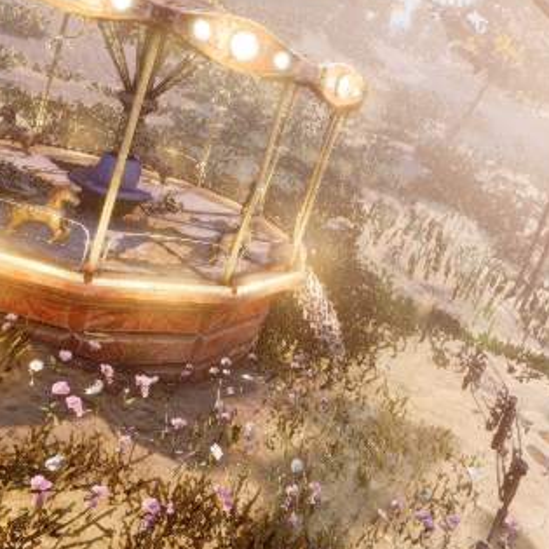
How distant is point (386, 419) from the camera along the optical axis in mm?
9627

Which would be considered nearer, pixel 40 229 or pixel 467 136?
pixel 40 229

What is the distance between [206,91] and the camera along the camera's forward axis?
31649 mm

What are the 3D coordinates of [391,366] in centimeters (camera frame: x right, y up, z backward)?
(242, -182, -1135)

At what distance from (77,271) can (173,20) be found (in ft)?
11.6

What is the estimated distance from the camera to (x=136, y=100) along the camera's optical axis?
23.6 feet

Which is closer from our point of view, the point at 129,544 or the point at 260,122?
the point at 129,544

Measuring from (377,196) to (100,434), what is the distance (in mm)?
20023

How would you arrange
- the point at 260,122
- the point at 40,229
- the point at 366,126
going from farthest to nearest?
the point at 366,126 > the point at 260,122 > the point at 40,229

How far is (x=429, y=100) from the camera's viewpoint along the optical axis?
5083cm

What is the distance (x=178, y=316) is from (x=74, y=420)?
2.10m

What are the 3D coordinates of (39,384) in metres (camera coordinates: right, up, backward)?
(-2.74, -1.25, -7.64)

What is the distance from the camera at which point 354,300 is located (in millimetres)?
13927

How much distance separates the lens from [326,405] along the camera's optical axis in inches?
386

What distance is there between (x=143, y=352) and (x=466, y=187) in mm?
26058

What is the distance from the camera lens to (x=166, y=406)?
821 cm

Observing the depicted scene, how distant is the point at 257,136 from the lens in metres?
27.3

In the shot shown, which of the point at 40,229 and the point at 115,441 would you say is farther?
the point at 40,229

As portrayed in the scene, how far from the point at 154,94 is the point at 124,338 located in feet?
14.9

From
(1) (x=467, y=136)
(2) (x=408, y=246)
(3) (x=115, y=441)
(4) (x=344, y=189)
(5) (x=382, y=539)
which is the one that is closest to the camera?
(5) (x=382, y=539)

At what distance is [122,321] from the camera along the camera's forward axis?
8.65 meters

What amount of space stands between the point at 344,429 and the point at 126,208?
5.70 m

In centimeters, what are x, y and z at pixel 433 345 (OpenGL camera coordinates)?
(349, -152, -1199)
